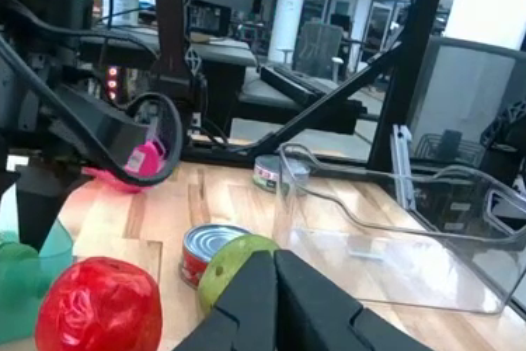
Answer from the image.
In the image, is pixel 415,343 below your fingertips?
Yes.
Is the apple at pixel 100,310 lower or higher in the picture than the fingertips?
Lower.
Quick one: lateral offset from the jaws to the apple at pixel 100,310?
Left 8.8 centimetres.
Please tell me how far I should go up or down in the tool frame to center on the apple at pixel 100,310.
Down 10.3 centimetres.
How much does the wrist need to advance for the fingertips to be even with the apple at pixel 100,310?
~12.8 centimetres.
